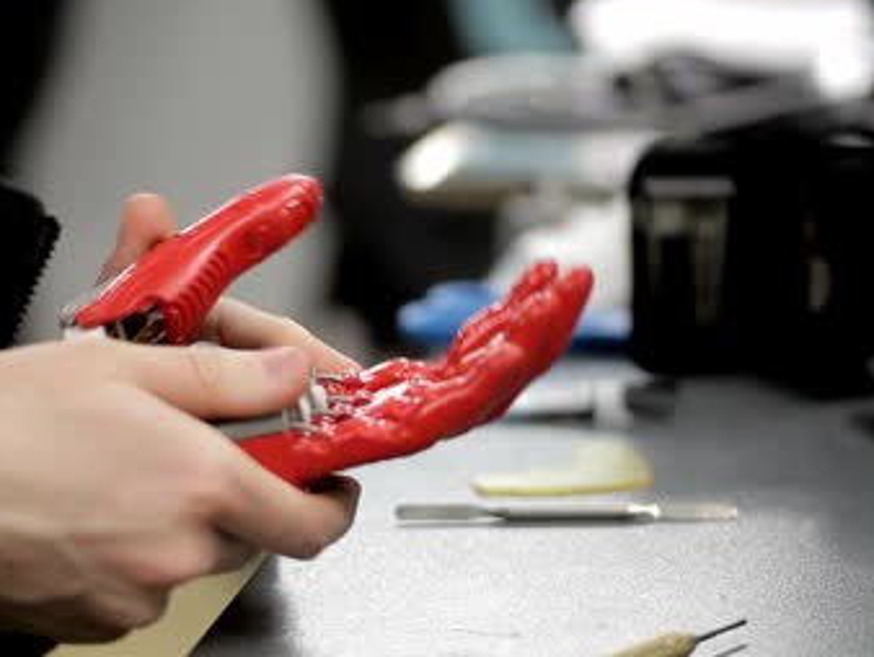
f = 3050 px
The yellow object on table at pixel [575, 474] and the red rubber hand at pixel [438, 386]: which is further from the camera? Answer: Farther: the yellow object on table
Next, the distance between the yellow object on table at pixel [575, 474] and the metal tool at pixel [567, 513]. Answer: About 9cm, straight-line.
Taking depth into account, what's the distance between the spot at [213, 412] and the red rubber hand at pixel [438, 386]? Answer: Roughly 9cm in a straight line.
Taking the spot at [683, 516] as the closer one, how much farther is the spot at [686, 265]? Answer: I'd say 25cm.
How far does the metal tool at pixel [567, 513] lie from the point of view of this shot? Answer: 132cm, roughly.
please estimate depth for the spot at [213, 412] Answer: It's 104cm away.
Estimate depth: the spot at [153, 433]. Answer: It's 101cm away.
How distant is the spot at [683, 516] from the spot at [153, 433]? Answer: Straight line: 38cm.
